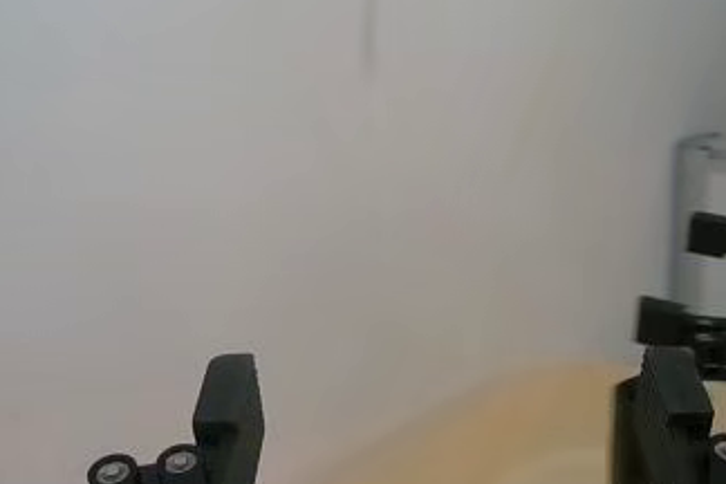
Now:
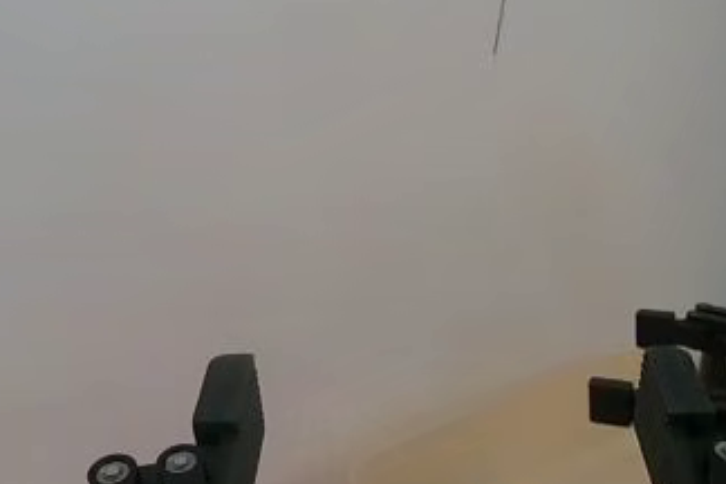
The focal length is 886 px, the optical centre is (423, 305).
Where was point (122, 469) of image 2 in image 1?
on the gripper
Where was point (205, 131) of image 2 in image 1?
[27, 193]
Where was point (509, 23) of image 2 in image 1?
[377, 37]
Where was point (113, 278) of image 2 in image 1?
out of view
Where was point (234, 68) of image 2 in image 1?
[56, 118]
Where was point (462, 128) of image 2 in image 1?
[334, 157]
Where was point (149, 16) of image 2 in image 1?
out of view
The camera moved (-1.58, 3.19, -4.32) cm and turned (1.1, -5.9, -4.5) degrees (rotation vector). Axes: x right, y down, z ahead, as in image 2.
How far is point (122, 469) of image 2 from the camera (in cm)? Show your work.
Same point in image 1: it moves with the camera, so can't triangulate
Depth by eye ≈ 15.0 cm
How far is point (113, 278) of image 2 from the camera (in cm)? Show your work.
Same point in image 1: out of view, so can't triangulate
Depth by eye ≈ 38.8 cm
